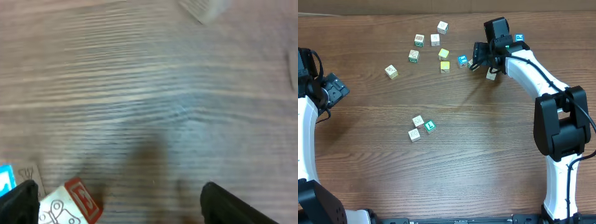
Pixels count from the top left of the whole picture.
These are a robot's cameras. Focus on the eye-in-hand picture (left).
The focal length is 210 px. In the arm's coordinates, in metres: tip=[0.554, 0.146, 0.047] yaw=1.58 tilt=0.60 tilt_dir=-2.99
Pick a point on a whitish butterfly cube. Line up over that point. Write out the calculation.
Whitish butterfly cube: pixel (70, 207)
Going straight down, the gripper lands at: (131, 177)
Offset right in the image ≈ -0.032 m
Offset up in the image ≈ -0.015 m
Image right, in the arm's axes = (cos(yaw), sin(yaw)) = (cos(1.58), sin(1.58)) = (-0.009, 1.000)
Image up, in the arm's axes = (-sin(yaw), cos(yaw)) = (-1.000, -0.009)
Move = offset right × image right + offset up × image up = -0.032 × (-0.009, 1.000) + (-0.015) × (-1.000, -0.009) = (0.015, -0.032) m
Target = tip + move = (0.554, 0.146) + (0.015, -0.032) = (0.569, 0.114) m
Distance to move = √(0.015² + (-0.032)²) = 0.035 m
Lined up to begin with (within 0.02 m)? 0.035 ≥ 0.02, so no
